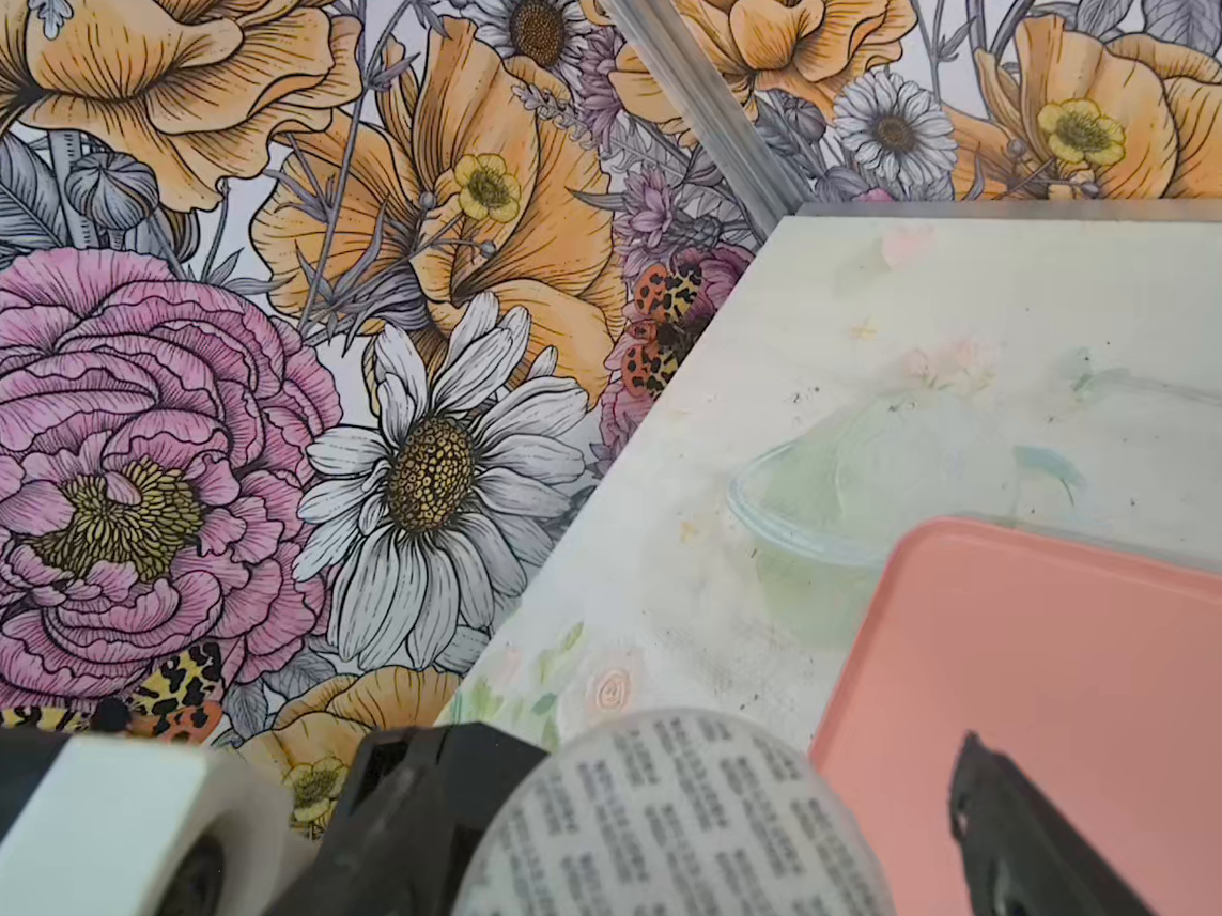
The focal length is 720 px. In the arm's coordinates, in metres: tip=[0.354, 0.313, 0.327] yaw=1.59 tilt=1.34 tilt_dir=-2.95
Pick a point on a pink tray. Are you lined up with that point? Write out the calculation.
Pink tray: at (1154, 680)
Where the gripper would land if lowered vertically: (708, 783)
Error right in the image ≈ 0.036 m
Error up in the image ≈ 0.129 m
Image right, in the arm's axes = (cos(yaw), sin(yaw)) = (cos(1.59), sin(1.59)) = (-0.019, 1.000)
Image up, in the arm's axes = (-sin(yaw), cos(yaw)) = (-1.000, -0.019)
Move = error right × image right + error up × image up = 0.036 × (-0.019, 1.000) + 0.129 × (-1.000, -0.019) = (-0.130, 0.034) m
Goal = tip + move = (0.354, 0.313) + (-0.130, 0.034) = (0.224, 0.347) m
Distance to move = √((-0.130)² + 0.034²) = 0.134 m
Lined up (within 0.02 m)? 0.134 ≥ 0.02, so no
